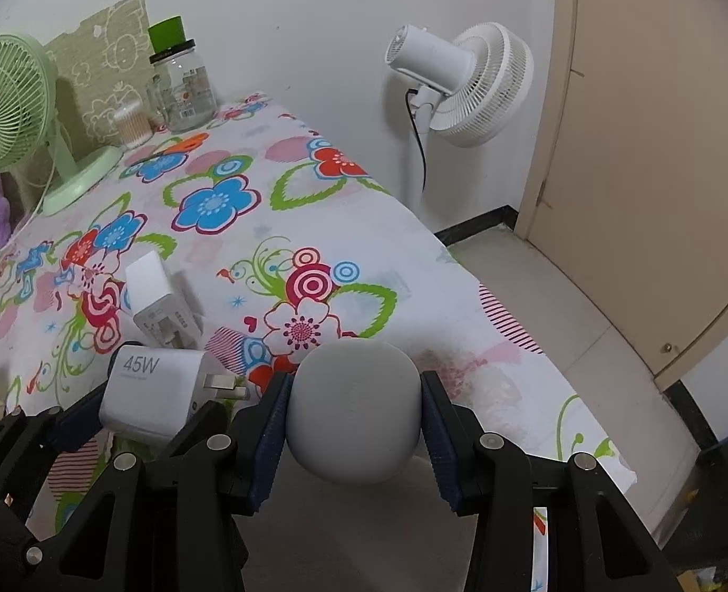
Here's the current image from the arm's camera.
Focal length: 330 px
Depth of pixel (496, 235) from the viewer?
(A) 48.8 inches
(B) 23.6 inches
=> (A)
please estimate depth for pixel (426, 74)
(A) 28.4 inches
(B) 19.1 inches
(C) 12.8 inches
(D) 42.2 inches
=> (B)
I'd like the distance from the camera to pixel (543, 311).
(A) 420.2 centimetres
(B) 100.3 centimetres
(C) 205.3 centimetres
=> (B)
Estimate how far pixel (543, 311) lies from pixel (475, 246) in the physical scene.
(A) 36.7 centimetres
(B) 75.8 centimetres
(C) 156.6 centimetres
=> (A)
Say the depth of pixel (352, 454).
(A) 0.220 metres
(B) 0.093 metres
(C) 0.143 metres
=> (B)
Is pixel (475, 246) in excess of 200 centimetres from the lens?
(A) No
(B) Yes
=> (A)
